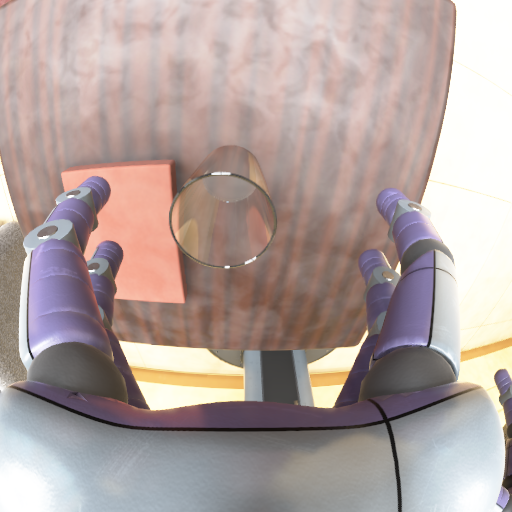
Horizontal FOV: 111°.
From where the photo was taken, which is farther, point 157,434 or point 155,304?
point 155,304

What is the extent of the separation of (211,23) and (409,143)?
23.3 cm

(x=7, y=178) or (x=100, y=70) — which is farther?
(x=7, y=178)

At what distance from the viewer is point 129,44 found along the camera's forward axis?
6.77 inches

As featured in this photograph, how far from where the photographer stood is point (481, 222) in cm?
98.0

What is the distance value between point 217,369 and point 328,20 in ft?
5.510

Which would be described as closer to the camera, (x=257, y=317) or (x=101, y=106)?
(x=101, y=106)

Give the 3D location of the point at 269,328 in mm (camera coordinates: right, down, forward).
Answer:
(21, 111, 395)

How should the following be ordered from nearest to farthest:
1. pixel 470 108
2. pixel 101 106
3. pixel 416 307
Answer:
pixel 416 307 < pixel 101 106 < pixel 470 108

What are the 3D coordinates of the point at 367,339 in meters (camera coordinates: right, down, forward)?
(0.050, 0.038, 0.109)

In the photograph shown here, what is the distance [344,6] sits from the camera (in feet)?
0.517

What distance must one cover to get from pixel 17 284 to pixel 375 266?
1267 millimetres

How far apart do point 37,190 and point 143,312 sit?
9.16 inches

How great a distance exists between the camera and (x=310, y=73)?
200mm

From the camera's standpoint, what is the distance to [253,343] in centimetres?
41.6

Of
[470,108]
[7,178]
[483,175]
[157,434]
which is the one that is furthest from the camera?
[483,175]

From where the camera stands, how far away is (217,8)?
0.160 meters

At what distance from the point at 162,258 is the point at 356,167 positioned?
0.235 m

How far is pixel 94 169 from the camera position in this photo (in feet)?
0.730

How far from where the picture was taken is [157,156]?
9.51 inches

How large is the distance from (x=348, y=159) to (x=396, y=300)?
8.77 inches

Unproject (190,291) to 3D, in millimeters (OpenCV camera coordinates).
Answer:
(-88, 48, 346)

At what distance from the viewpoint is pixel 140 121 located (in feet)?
0.719
